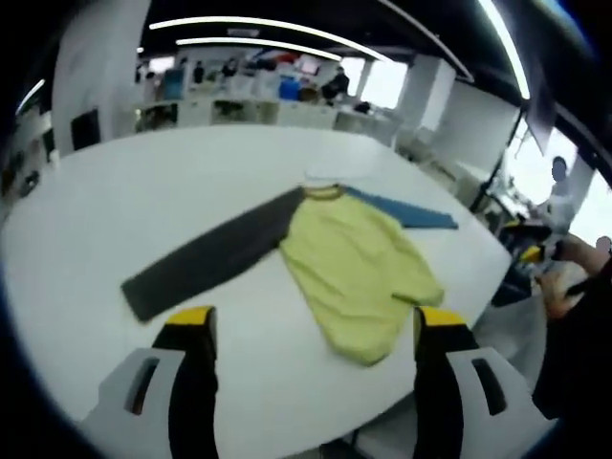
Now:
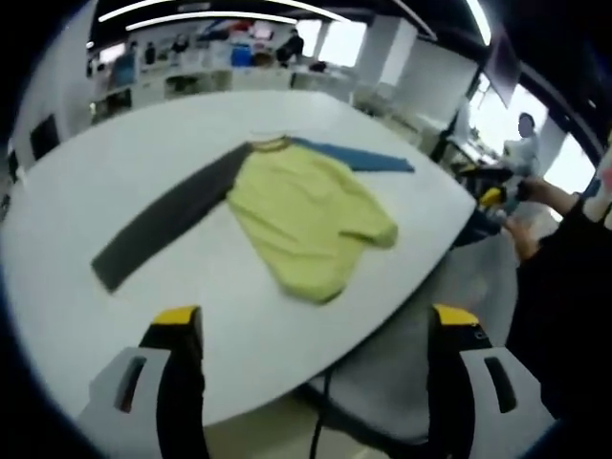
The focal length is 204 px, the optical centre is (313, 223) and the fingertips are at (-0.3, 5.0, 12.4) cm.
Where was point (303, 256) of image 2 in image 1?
[354, 317]
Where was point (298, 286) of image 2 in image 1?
[346, 347]
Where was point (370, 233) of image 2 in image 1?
[418, 297]
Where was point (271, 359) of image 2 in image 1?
[309, 414]
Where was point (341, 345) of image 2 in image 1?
[378, 406]
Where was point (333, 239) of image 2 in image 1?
[382, 301]
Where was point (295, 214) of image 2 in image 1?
[348, 272]
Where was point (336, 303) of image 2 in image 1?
[380, 366]
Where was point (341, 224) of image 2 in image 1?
[391, 285]
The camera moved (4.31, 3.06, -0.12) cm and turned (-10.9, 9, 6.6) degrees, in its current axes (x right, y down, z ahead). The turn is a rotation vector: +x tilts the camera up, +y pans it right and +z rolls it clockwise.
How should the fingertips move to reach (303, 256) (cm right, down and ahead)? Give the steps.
In image 1: (354, 317)
Lens distortion: too large to triangulate
Estimated depth ≈ 31.3 cm
Right of the camera = (x − centre x) × depth / focal length = (303 − 313) × 31.3 / 204 = -1.5 cm
Down from the camera = (y − centre y) × depth / focal length = (256 − 223) × 31.3 / 204 = 5.1 cm
From the fingertips = (right, down, depth) − fingertips = (-1.5, 5.1, 31.3) − (-0.3, 5.0, 12.4) = (-1.2, 0.1, 18.9) cm
Between the fingers? no
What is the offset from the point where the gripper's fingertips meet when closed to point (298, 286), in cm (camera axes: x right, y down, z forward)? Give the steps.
In image 1: (346, 347)
Lens distortion: too large to triangulate
Estimated depth ≈ 27.8 cm
Right of the camera ≈ -2.1 cm
Down from the camera ≈ 8.8 cm
From the fingertips = (right, down, depth) − fingertips = (-2.1, 8.8, 27.8) − (-0.3, 5.0, 12.4) = (-1.8, 3.8, 15.4) cm
Between the fingers? no
